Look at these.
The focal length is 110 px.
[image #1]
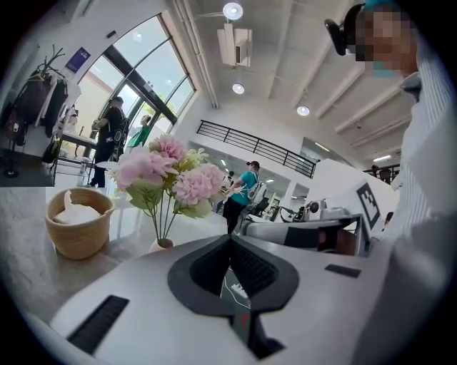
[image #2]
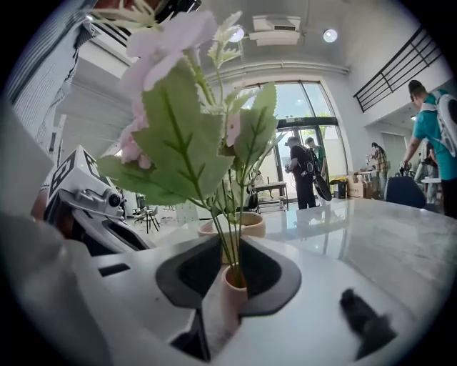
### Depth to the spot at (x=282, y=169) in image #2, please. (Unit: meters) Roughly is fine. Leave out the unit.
3.4

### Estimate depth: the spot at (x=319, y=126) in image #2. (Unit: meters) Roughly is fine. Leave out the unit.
3.0

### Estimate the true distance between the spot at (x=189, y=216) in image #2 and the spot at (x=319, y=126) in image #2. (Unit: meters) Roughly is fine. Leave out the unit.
5.6

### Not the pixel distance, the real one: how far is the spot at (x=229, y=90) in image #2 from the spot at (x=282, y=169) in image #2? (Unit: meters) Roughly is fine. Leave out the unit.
3.6

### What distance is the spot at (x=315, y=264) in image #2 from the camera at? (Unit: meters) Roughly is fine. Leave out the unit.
0.2

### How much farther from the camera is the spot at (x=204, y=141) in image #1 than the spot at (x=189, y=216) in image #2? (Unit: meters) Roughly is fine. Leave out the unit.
2.0

